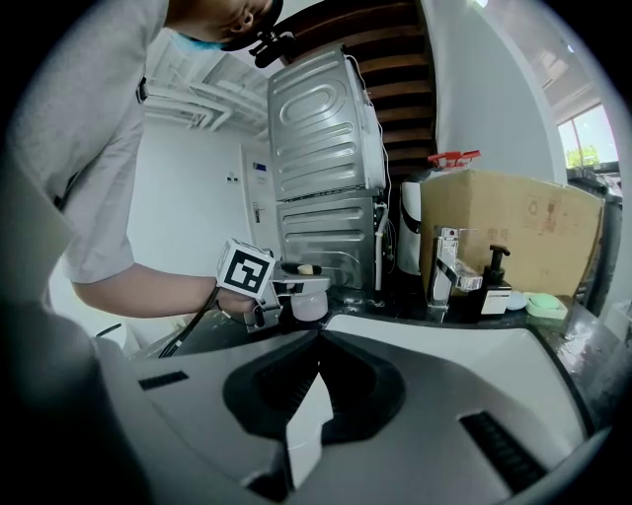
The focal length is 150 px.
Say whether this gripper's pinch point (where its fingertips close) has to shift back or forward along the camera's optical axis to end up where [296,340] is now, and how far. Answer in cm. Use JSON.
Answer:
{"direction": "back", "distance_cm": 1.9}

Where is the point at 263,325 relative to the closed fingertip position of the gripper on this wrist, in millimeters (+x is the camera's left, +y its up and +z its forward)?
(93, -75, 142)

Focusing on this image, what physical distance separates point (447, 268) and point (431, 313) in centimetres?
11.9

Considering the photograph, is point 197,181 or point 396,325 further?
point 197,181

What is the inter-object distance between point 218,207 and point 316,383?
221.5cm

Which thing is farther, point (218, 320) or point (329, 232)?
point (329, 232)

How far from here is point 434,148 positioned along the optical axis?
1.327 m

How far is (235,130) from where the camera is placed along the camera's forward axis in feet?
5.612

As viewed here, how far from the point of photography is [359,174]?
1.776 ft

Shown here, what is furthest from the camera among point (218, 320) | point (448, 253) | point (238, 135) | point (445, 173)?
point (238, 135)

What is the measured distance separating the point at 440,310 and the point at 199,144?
258.6cm

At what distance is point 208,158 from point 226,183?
42.7 cm

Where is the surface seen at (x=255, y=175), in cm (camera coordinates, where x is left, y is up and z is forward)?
(103.8, 133.7, 217.8)

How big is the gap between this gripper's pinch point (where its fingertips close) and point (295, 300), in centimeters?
19.0

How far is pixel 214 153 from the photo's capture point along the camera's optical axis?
1540mm

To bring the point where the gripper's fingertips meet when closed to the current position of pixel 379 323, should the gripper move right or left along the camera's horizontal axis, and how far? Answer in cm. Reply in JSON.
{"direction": "right", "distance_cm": 13.1}

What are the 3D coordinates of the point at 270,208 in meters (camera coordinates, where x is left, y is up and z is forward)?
(0.866, 0.853, 2.546)

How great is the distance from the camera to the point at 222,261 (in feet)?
0.641

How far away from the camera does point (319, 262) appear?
2.430 ft

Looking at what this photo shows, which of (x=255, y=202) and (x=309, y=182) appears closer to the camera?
(x=309, y=182)

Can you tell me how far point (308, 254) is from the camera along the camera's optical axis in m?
0.757

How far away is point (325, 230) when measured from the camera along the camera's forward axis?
2.221 feet

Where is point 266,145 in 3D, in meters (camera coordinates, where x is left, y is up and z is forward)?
(0.947, 2.013, 2.267)

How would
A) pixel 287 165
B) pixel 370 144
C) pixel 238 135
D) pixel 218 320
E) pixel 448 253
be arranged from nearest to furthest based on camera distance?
pixel 448 253 → pixel 218 320 → pixel 370 144 → pixel 287 165 → pixel 238 135

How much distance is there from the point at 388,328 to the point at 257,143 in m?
3.019

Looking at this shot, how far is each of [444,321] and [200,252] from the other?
2.175 m

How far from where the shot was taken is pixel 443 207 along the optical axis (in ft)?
1.090
